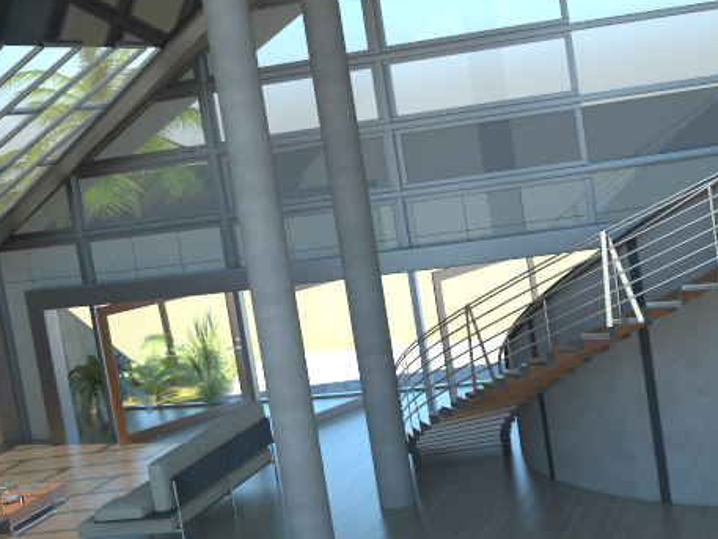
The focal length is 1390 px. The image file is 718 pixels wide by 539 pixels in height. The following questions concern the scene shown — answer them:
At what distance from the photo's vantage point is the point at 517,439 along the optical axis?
647 inches

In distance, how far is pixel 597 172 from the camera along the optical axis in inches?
683

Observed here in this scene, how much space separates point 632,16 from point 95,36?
6416 millimetres

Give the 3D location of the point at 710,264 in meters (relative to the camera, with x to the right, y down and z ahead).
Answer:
(3.13, -0.04, 12.21)

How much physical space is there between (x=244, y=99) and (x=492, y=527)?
466 cm

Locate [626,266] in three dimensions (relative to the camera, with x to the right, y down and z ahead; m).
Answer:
(2.48, -0.03, 12.81)

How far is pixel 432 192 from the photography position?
1789cm

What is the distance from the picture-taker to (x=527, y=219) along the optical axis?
57.9 feet

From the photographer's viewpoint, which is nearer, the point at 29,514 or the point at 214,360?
the point at 29,514

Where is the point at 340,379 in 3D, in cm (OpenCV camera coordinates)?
(-25, 154, 1958)

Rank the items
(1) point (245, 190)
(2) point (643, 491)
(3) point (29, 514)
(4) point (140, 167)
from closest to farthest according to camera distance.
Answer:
(1) point (245, 190), (2) point (643, 491), (3) point (29, 514), (4) point (140, 167)

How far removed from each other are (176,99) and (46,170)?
196cm

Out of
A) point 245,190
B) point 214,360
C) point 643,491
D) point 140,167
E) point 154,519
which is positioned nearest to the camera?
point 245,190

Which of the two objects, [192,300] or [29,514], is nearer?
[29,514]

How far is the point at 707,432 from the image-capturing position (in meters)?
12.5

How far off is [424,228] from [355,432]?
2805 mm

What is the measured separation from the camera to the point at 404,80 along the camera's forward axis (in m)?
17.9

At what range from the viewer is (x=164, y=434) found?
20195 mm

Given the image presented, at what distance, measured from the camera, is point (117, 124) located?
19.4 m

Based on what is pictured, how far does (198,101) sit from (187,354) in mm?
3868

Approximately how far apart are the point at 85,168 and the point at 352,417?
16.8ft

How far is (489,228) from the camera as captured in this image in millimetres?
17789

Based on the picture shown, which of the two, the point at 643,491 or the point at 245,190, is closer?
the point at 245,190
